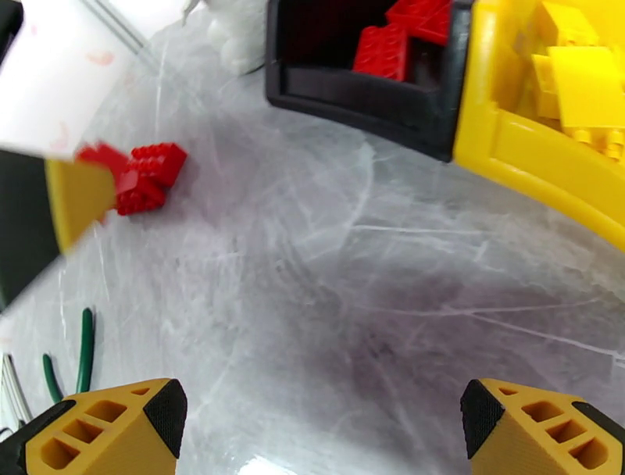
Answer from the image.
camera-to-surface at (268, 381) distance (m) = 0.15
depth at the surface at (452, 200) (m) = 0.15
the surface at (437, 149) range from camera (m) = 0.13
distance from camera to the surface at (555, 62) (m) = 0.09
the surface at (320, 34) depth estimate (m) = 0.18
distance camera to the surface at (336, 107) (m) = 0.15
